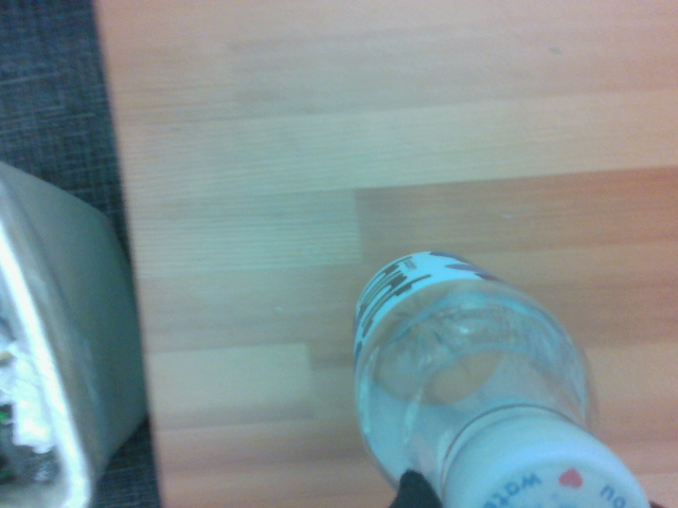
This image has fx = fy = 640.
Answer this for the image: the surface at column 527, row 77 closer to the camera than the surface at column 116, row 368? Answer yes or no.
yes
Measure the straight-line distance from the surface at column 116, row 368 to the surface at column 397, row 127. In cm, please.
39.2 centimetres
How much distance lies between the surface at column 199, row 205 and the surface at column 212, row 192, point to point (cm)?
1.1 centimetres
Give the 3D distance separating the surface at column 206, row 168 and the surface at column 527, row 77. In cm, please.
19.3 centimetres
